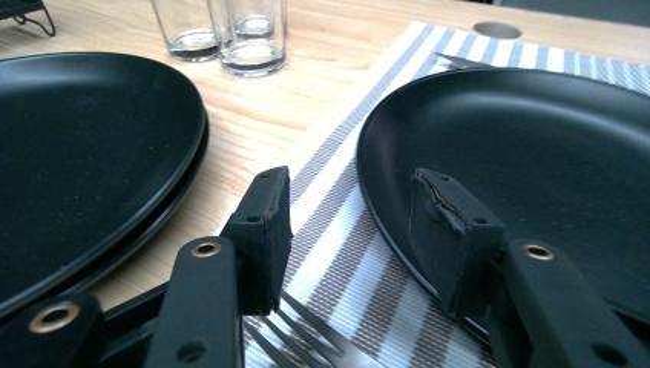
Relative to the camera, the large black plate located at (75, 144) sits at a depth of 188 mm.
Looking through the camera, the striped placemat located at (353, 253) is about 158 mm away.
The Euclidean distance from the spot at pixel (419, 29) to the large black plate located at (75, 144) measures 330 mm.
From the look of it, the fork located at (307, 338) is 130 mm from the camera.
